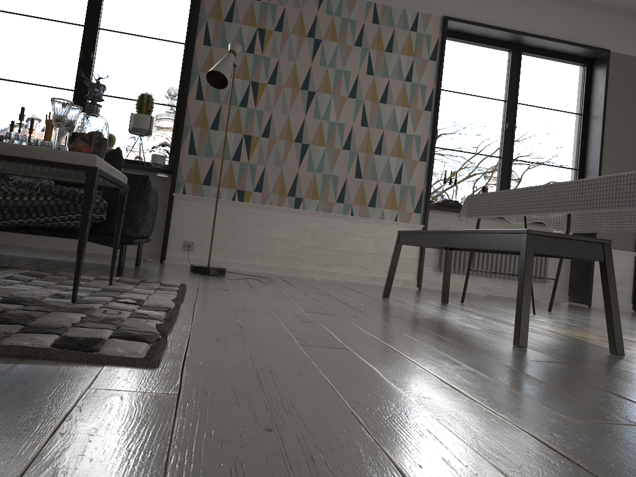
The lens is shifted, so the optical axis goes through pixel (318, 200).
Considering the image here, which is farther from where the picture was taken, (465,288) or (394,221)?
(394,221)

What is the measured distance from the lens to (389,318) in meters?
2.55

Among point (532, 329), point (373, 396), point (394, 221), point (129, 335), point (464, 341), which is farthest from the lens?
point (394, 221)

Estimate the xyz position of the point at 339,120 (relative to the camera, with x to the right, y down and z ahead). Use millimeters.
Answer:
(197, -742, 5047)

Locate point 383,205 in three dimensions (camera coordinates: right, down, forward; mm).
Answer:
(606, 46, 5085)

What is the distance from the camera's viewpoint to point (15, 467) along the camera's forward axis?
0.63 metres

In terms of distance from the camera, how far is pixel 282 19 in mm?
4995

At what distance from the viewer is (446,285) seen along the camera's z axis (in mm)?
3748

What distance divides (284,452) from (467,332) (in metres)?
1.72

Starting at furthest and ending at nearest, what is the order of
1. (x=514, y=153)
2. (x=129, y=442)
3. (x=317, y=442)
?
(x=514, y=153) → (x=317, y=442) → (x=129, y=442)

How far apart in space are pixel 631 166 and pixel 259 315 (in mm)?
4957

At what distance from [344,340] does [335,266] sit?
10.4 ft

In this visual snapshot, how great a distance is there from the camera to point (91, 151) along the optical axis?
2293 millimetres

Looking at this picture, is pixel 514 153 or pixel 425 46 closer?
pixel 425 46

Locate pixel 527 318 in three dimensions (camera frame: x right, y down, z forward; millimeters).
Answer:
(807, 452, 2116)

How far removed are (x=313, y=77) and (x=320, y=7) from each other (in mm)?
664

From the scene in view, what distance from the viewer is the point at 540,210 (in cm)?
311

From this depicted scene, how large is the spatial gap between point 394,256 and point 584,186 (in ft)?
4.28

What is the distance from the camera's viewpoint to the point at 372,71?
16.9 feet

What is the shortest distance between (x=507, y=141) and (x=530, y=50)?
1.00m

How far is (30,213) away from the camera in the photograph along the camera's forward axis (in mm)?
2877

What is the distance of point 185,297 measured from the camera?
2441mm

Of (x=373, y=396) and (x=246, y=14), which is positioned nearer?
(x=373, y=396)
